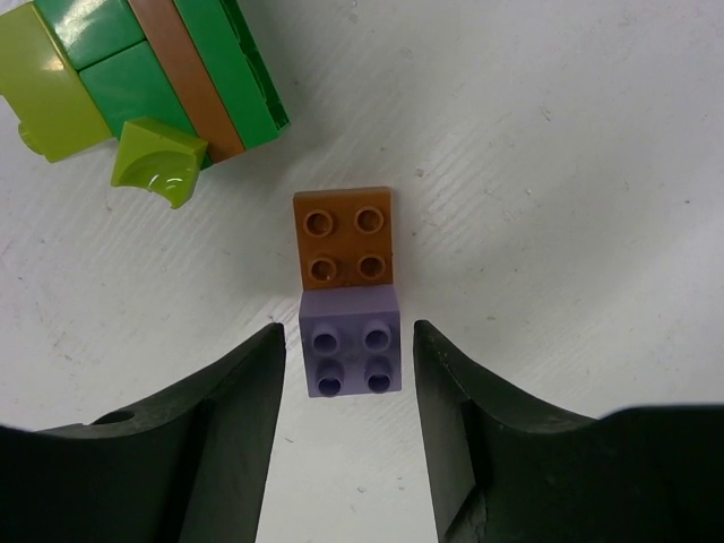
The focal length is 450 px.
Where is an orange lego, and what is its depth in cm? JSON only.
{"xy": [343, 225], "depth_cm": 14.8}
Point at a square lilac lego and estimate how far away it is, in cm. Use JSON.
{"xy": [351, 322], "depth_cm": 13.9}
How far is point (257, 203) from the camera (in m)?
0.153
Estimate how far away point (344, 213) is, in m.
0.147
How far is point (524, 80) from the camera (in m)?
0.141
